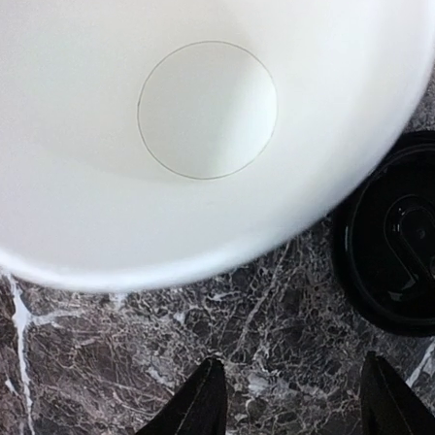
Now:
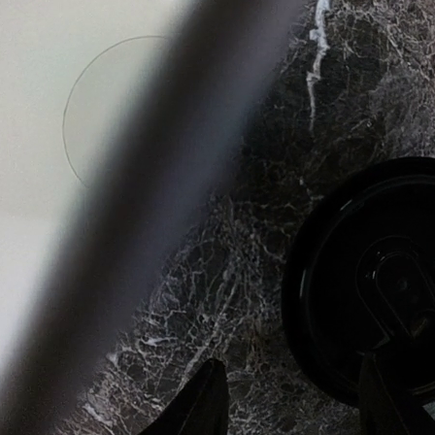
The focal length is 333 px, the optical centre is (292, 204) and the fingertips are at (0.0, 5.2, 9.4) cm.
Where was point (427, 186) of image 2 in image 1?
out of view
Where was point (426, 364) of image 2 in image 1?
out of view
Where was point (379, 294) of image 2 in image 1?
[404, 243]
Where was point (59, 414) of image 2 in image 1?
[121, 382]
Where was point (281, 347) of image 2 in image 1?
[327, 292]
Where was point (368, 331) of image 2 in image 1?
[398, 275]
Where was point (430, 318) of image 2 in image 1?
out of view
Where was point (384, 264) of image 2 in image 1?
[405, 218]
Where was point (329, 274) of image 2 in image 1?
[365, 226]
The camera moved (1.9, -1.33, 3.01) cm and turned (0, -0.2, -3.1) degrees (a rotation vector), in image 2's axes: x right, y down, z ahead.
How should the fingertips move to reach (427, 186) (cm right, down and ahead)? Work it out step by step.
Match in image 1: out of view, so can't triangulate
Depth by eye ≈ 10.2 cm
Right of the camera ≈ 4.4 cm
Down from the camera ≈ -0.6 cm
From the fingertips = (right, down, depth) - fingertips = (4.4, -0.6, 10.2) - (0.0, 5.2, 9.4) = (4.4, -5.8, 0.8) cm
Between the fingers? no
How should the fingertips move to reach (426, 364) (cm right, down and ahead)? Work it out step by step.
Match in image 1: out of view, so can't triangulate
Depth by eye ≈ 11.0 cm
Right of the camera ≈ 5.1 cm
Down from the camera ≈ 6.1 cm
From the fingertips = (right, down, depth) - fingertips = (5.1, 6.1, 11.0) - (0.0, 5.2, 9.4) = (5.1, 0.9, 1.6) cm
Between the fingers? no
